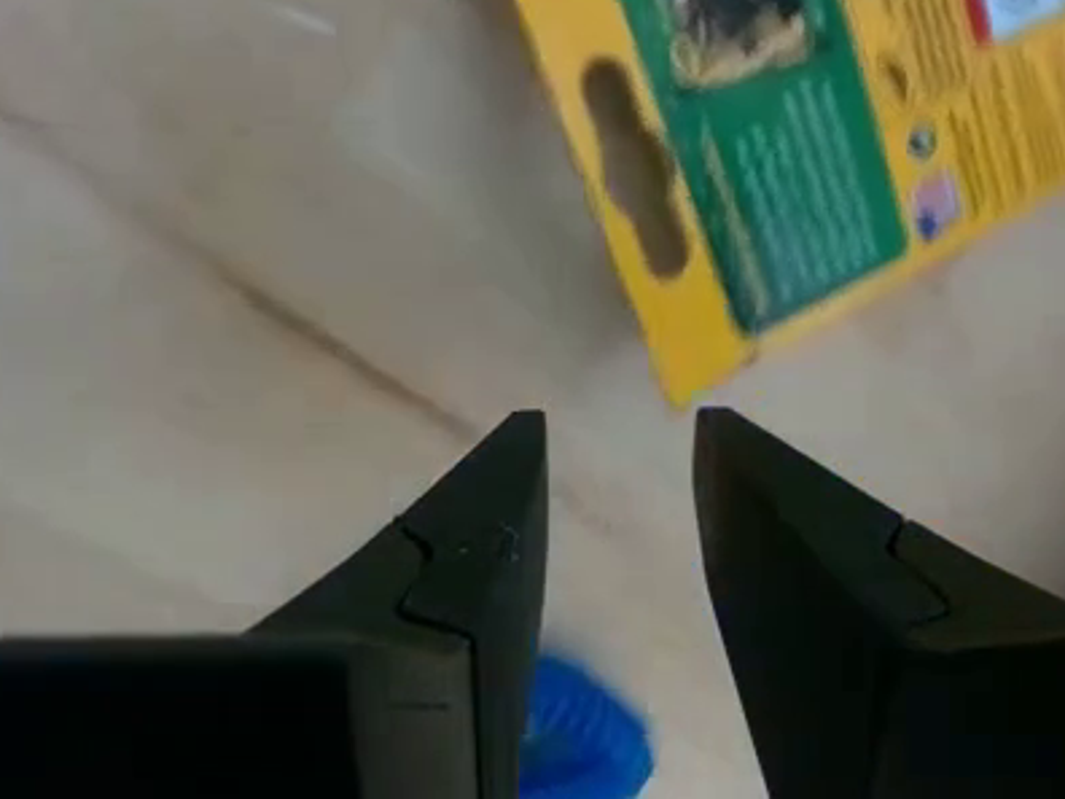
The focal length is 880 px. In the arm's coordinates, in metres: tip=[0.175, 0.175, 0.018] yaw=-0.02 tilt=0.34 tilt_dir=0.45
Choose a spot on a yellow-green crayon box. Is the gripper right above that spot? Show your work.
Yellow-green crayon box: at (880, 9)
Spot straight below the gripper: (560, 382)
Error right in the picture ≈ 0.048 m
Error up in the picture ≈ 0.059 m
Picture right, in the arm's axes = (cos(yaw), sin(yaw)) = (cos(-0.02), sin(-0.02)) = (1.000, -0.020)
Picture up, in the arm's axes = (-sin(yaw), cos(yaw)) = (0.020, 1.000)
Move = error right × picture right + error up × picture up = 0.048 × (1.000, -0.020) + 0.059 × (0.020, 1.000) = (0.049, 0.058) m
New position = tip + move = (0.175, 0.175) + (0.049, 0.058) = (0.224, 0.233) m
Length of the move = √(0.049² + 0.058²) = 0.076 m
Lined up (within 0.02 m)? 0.076 ≥ 0.02, so no
